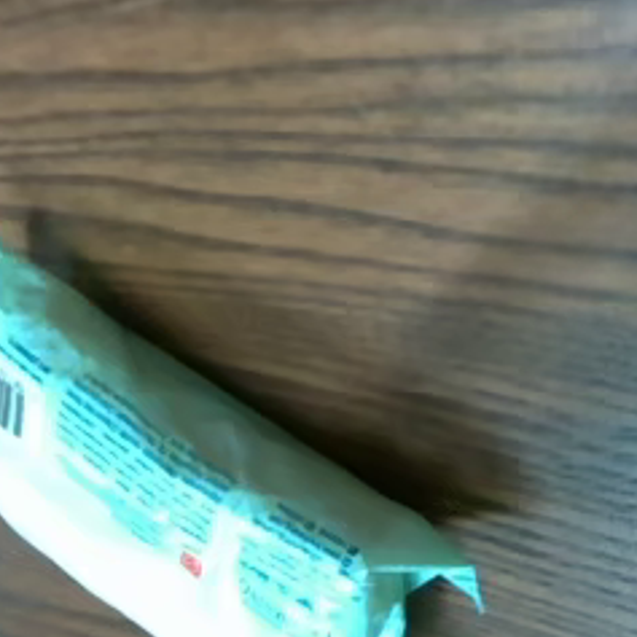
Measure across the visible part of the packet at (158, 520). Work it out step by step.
Real size ≈ 4.9 cm
Edge pixels: (105, 601), (237, 401)
Apparent size = sqrt((237 - 105)^2 + (601 - 401)^2) = 240 px
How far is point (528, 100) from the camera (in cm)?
12.6
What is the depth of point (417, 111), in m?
0.136
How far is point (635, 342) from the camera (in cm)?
13.3
